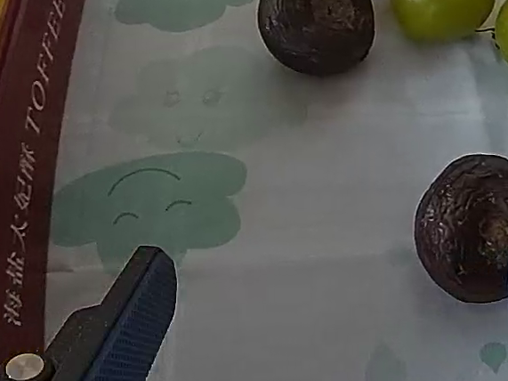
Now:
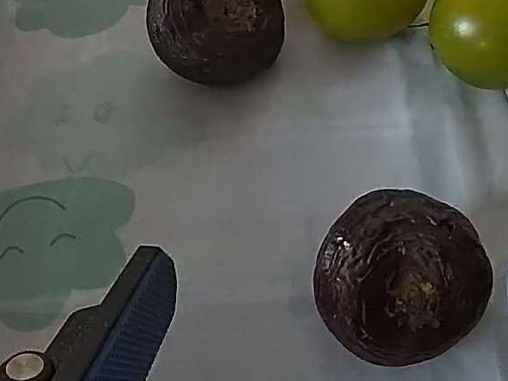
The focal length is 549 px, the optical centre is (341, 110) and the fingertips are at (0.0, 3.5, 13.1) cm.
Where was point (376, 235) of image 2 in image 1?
[472, 187]
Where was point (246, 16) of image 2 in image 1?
[346, 16]
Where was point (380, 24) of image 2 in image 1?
[456, 27]
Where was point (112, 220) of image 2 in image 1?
[226, 188]
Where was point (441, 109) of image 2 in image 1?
[505, 98]
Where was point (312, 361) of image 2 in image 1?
[408, 304]
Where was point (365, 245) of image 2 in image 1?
[463, 195]
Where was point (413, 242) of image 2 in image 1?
[500, 193]
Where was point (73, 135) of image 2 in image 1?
[182, 116]
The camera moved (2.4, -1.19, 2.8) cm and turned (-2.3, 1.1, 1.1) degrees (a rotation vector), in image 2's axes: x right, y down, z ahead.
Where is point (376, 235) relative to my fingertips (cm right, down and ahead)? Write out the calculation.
Match in image 1: (472, 187)
Lens distortion: small
With the camera's turn undone = (472, 187) rotated by (2.3, -1.1, -1.1) degrees = (462, 162)
Shift in x = 462 − 376 = 86 px
Pixels from centre = 462 − 341 = 121 px
Depth = (focal length × move right − pixels from centre × move ahead) / shift = (549 × 2.4 − 121 × 2.8) / 86 = (1317.6 − 338.8) / 86 = 978.8 / 86 = 11.4 cm
Right of the camera = (x − centre x) × depth / focal length = (376 − 341) × 11.4 / 549 = 0.7 cm
Down from the camera = (y − centre y) × depth / focal length = (235 − 110) × 11.4 / 549 = 2.6 cm
Offset = (right, down, depth) − fingertips = (0.7, 2.6, 11.4) − (0.0, 3.5, 13.1) = (0.7, -0.9, -1.7) cm
Between the fingers? maybe
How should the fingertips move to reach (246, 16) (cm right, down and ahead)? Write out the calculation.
Match in image 1: (346, 16)
Lens distortion: small
With the camera's turn undone = (346, 16) rotated by (2.3, -1.1, -1.1) degrees = (333, -7)
Shift in x = 333 − 246 = 87 px
Pixels from centre = 333 − 341 = -8 px
Depth = (focal length × move right − pixels from centre × move ahead) / shift = (549 × 2.4 − (-8) × 2.8) / 87 = (1317.6 − (-22.4)) / 87 = 1340 / 87 = 15.4 cm
Right of the camera = (x − centre x) × depth / focal length = (246 − 341) × 15.4 / 549 = -2.7 cm
Down from the camera = (y − centre y) × depth / focal length = (16 − 110) × 15.4 / 549 = -2.6 cm
Offset = (right, down, depth) − fingertips = (-2.7, -2.6, 15.4) − (0.0, 3.5, 13.1) = (-2.7, -6.1, 2.3) cm
Between the fingers? no
